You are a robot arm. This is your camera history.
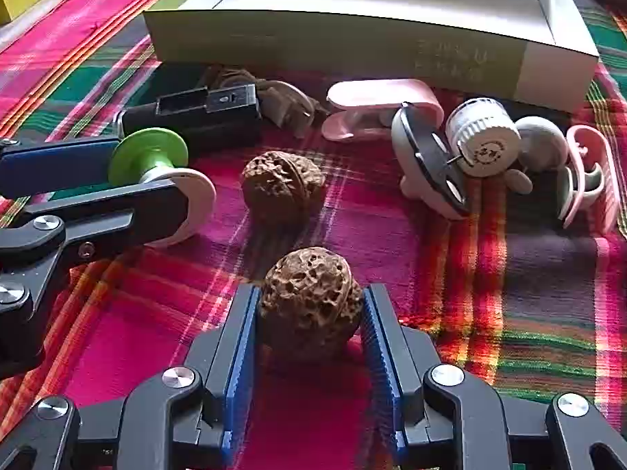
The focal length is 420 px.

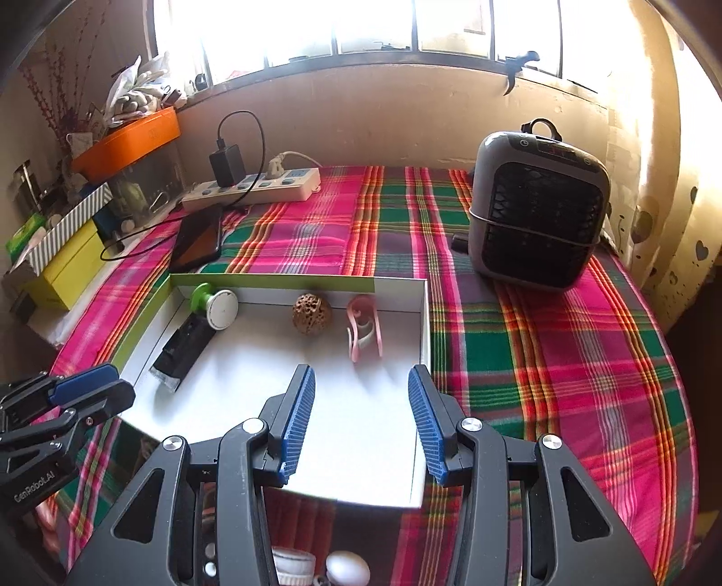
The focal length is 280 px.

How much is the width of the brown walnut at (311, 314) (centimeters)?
2.8

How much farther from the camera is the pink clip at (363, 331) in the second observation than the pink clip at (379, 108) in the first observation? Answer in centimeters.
3.2

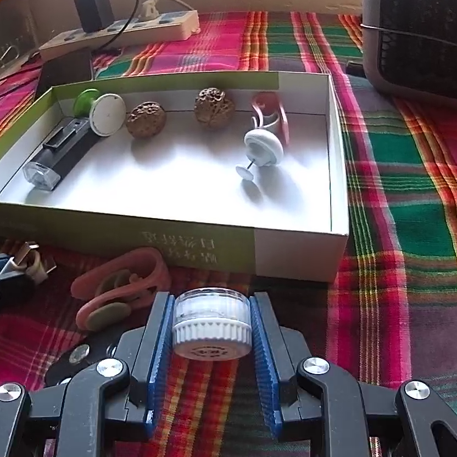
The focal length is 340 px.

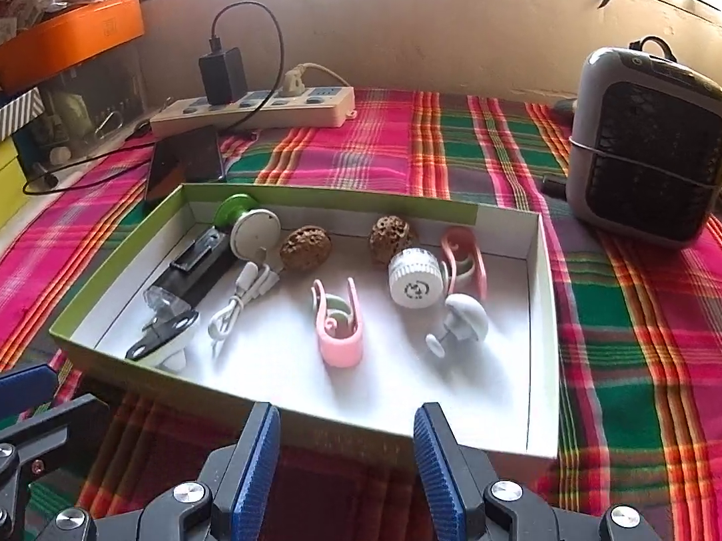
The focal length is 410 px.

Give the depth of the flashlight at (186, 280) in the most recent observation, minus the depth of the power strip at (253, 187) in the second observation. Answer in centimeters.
-16.5

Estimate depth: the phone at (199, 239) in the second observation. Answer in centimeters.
31.9

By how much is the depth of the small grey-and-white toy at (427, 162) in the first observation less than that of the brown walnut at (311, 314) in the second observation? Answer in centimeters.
6.8

